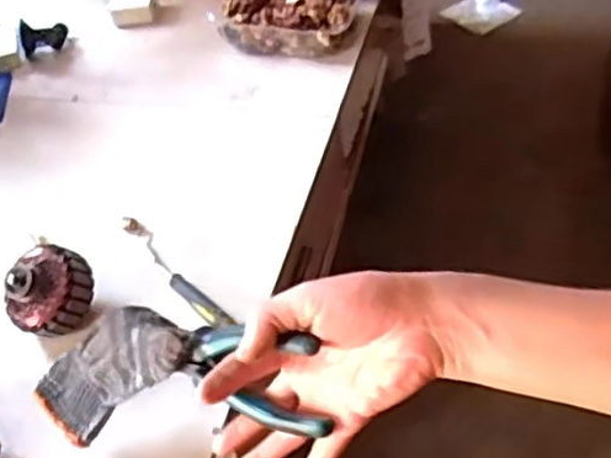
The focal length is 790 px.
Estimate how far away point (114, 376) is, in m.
0.539
